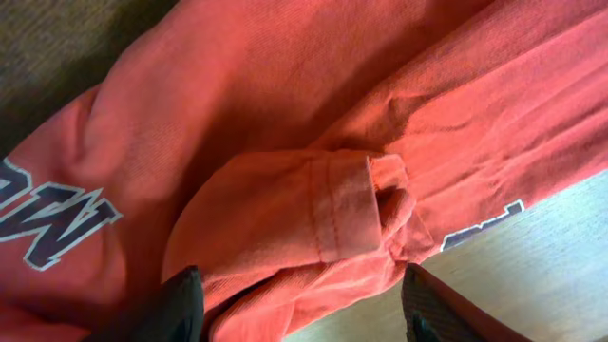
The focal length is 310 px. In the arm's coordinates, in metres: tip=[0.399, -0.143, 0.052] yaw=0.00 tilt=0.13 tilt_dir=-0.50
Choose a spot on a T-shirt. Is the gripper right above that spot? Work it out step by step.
T-shirt: pixel (305, 138)
Spot straight below the gripper: (296, 242)
Gap right in the image ~ 0.007 m
Gap up in the image ~ 0.024 m
Image right, in the arm's axes = (cos(yaw), sin(yaw)) = (cos(0.00), sin(0.00)) = (1.000, 0.000)
Image up, in the arm's axes = (-sin(yaw), cos(yaw)) = (0.000, 1.000)
Move = gap right * image right + gap up * image up = 0.007 * (1.000, 0.000) + 0.024 * (0.000, 1.000) = (0.007, 0.024) m
Goal = tip + move = (0.399, -0.143) + (0.007, 0.024) = (0.406, -0.119) m
Distance to move = sqrt(0.007**2 + 0.024**2) = 0.025 m
Lined up (within 0.02 m)? 0.025 >= 0.02, so no
